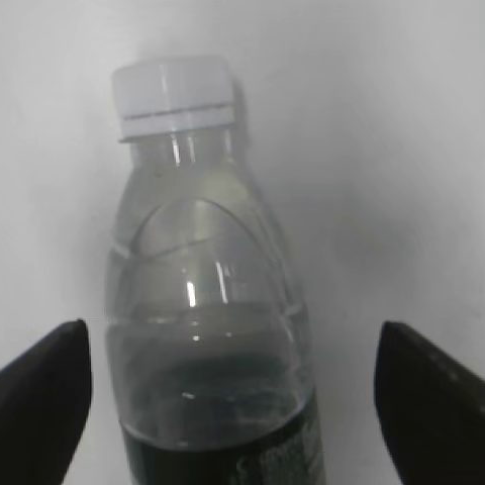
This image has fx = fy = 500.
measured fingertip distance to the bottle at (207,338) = 13 millimeters.
